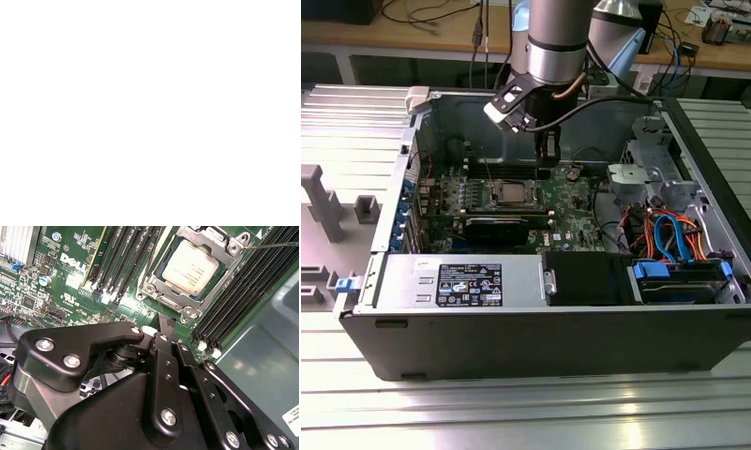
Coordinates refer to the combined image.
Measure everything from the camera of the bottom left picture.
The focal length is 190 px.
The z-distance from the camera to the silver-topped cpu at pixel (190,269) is 17.4 centimeters.
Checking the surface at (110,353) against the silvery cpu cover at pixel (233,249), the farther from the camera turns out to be the silvery cpu cover at pixel (233,249).
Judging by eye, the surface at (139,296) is 19.8 centimeters from the camera.
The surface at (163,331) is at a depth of 14.1 centimeters.
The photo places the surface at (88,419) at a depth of 5.6 centimeters.
